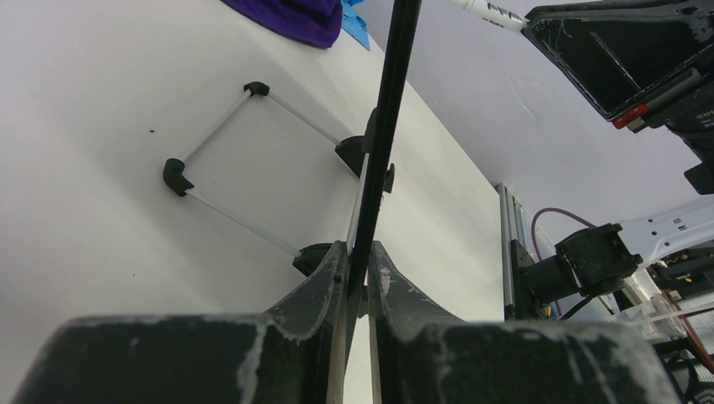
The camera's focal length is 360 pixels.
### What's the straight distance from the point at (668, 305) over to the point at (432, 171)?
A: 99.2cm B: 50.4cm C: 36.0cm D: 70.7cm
D

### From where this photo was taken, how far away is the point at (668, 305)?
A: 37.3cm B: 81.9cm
B

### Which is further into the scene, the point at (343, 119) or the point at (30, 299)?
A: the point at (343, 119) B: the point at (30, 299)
A

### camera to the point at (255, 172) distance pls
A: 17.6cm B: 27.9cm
B

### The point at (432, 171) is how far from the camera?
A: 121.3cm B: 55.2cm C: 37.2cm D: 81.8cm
B

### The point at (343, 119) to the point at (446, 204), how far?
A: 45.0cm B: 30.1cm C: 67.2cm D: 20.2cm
D

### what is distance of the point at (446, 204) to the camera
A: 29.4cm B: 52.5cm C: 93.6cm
B

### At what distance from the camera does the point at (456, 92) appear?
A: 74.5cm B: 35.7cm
A

